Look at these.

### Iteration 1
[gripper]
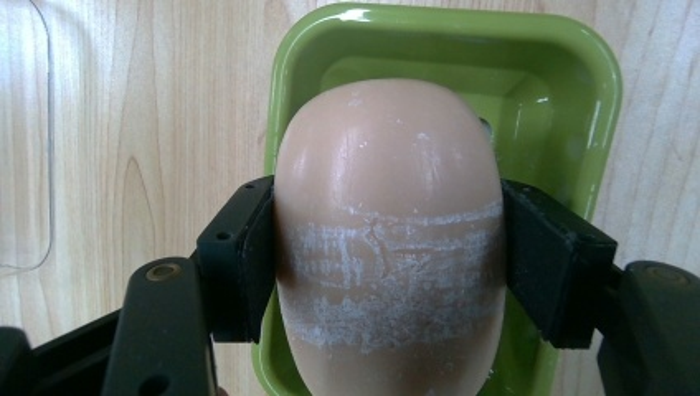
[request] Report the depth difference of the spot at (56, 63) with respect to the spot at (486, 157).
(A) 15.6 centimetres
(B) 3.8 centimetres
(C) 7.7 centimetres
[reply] (C) 7.7 centimetres

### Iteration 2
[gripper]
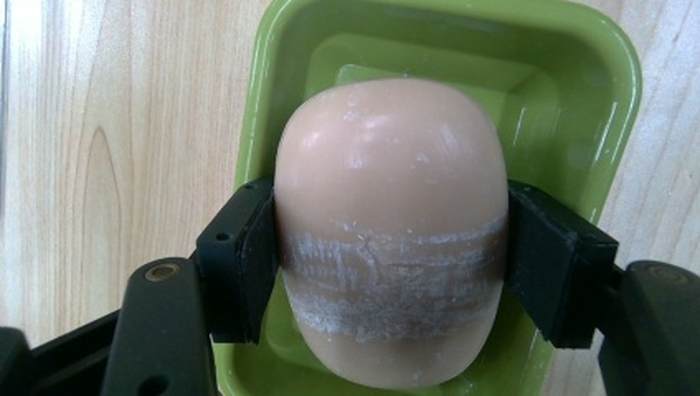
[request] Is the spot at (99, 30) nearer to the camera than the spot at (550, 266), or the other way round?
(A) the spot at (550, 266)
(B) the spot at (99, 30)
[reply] (A) the spot at (550, 266)
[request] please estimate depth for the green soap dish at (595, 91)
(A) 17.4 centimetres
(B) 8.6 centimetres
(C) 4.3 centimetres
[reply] (B) 8.6 centimetres
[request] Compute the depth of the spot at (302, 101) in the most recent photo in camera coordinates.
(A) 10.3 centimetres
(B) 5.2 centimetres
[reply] (A) 10.3 centimetres
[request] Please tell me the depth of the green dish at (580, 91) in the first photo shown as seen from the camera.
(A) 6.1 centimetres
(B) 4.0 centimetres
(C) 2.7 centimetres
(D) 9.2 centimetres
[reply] (D) 9.2 centimetres
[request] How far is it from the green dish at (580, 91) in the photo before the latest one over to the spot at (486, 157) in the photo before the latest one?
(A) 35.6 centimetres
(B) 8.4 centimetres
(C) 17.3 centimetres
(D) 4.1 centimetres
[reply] (D) 4.1 centimetres
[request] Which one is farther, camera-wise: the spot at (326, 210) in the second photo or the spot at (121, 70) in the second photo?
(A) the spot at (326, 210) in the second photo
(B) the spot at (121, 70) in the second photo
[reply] (B) the spot at (121, 70) in the second photo
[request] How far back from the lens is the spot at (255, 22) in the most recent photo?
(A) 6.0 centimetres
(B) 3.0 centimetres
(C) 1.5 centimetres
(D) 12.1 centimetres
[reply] (D) 12.1 centimetres
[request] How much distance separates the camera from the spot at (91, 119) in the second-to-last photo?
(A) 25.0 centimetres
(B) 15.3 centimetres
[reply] (B) 15.3 centimetres
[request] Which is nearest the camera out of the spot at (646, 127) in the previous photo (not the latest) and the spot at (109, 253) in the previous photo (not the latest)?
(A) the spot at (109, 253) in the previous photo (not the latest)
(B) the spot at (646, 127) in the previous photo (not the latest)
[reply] (B) the spot at (646, 127) in the previous photo (not the latest)
